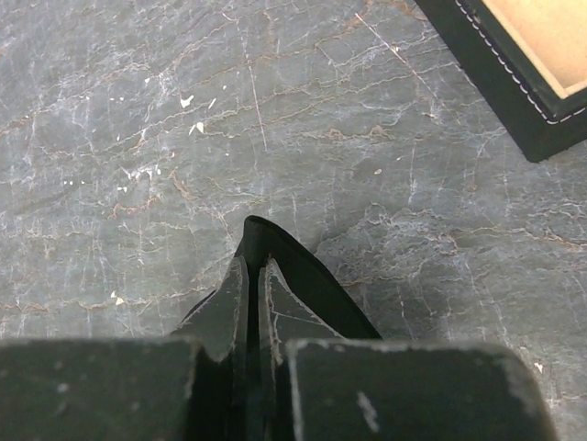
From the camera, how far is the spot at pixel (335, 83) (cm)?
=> Roughly 22.8cm.
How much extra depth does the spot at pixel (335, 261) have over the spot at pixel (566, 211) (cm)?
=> The spot at pixel (335, 261) is 3.2cm farther back.
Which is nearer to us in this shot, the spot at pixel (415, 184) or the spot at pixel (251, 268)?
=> Closer: the spot at pixel (251, 268)
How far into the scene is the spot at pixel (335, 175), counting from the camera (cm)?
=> It's about 21.7cm away.
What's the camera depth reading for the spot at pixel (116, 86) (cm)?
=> The spot at pixel (116, 86) sits about 30.0cm away.
